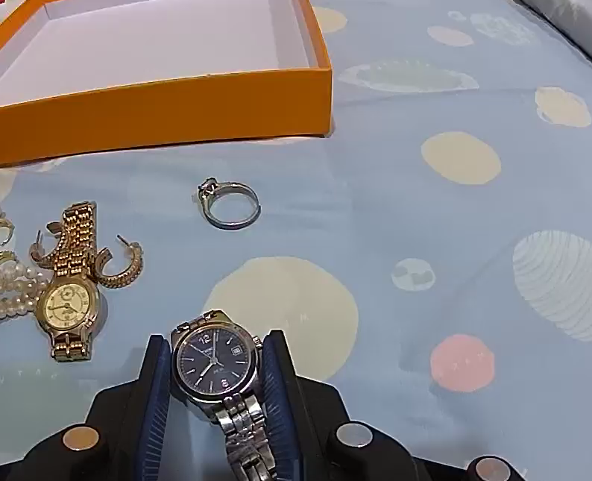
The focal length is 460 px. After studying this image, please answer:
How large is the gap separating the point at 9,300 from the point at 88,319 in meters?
0.035

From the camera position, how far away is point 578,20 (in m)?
0.254

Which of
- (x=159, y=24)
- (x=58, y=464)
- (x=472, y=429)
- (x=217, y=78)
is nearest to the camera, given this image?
(x=58, y=464)

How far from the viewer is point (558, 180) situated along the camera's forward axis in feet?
0.589

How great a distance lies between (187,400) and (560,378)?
0.114 metres

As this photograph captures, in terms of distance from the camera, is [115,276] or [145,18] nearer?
[115,276]

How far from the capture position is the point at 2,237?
163 mm

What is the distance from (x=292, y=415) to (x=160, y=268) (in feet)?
0.279

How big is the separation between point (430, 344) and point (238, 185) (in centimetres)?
9.2

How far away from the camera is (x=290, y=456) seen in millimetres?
77

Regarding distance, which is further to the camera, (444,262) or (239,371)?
(444,262)

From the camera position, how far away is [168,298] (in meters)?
0.145

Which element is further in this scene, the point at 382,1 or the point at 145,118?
the point at 382,1

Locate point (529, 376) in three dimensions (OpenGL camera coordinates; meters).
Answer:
(0.073, -0.041, -0.124)

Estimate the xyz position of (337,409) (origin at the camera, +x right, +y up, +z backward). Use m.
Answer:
(0.009, -0.034, -0.090)

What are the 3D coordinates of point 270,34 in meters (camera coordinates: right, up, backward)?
(-0.013, 0.127, -0.268)

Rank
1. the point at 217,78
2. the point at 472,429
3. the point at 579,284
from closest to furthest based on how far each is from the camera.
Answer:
the point at 472,429
the point at 579,284
the point at 217,78

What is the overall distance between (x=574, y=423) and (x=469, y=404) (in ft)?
0.122

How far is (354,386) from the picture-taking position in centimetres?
12.5

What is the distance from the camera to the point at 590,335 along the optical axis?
0.131 metres

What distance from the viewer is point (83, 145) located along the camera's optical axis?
18.9 centimetres

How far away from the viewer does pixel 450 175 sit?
18.1 centimetres

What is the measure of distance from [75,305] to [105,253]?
26mm
